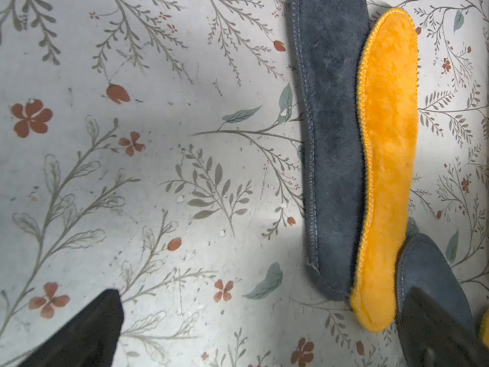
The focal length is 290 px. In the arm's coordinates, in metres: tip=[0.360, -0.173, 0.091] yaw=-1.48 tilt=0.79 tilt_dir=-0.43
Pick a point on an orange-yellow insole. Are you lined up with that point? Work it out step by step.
Orange-yellow insole: pixel (386, 77)
Going straight down, the gripper lands at: (201, 262)
Gap right in the image: about 0.147 m
Gap up in the image: about 0.126 m
Image right, in the arm's axes = (cos(yaw), sin(yaw)) = (cos(-1.48), sin(-1.48)) = (0.091, -0.996)
Image up, in the arm's axes = (-sin(yaw), cos(yaw)) = (0.996, 0.091)
Move = gap right * image right + gap up * image up = 0.147 * (0.091, -0.996) + 0.126 * (0.996, 0.091) = (0.139, -0.135) m
New position = tip + move = (0.360, -0.173) + (0.139, -0.135) = (0.499, -0.308) m
Length of the move = sqrt(0.139^2 + (-0.135)^2) = 0.194 m
Lined up (within 0.02 m)? 0.194 >= 0.02, so no
